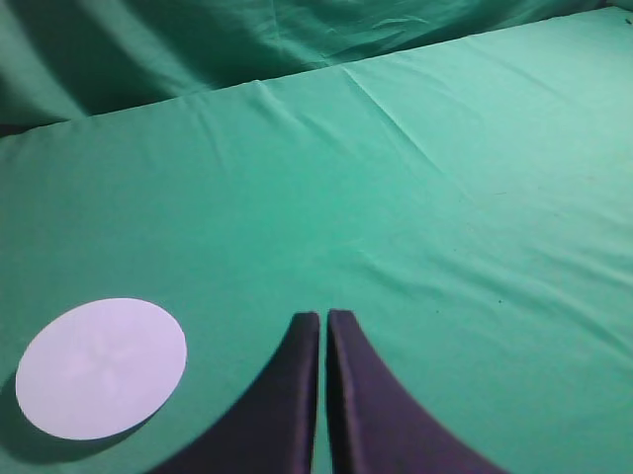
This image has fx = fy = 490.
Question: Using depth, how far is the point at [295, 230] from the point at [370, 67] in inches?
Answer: about 14.1 inches

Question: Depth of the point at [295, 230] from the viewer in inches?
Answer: about 18.6 inches

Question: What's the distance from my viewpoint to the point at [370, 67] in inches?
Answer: about 28.5 inches

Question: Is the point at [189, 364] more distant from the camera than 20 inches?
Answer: no

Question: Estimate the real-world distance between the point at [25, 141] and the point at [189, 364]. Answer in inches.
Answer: about 16.2 inches

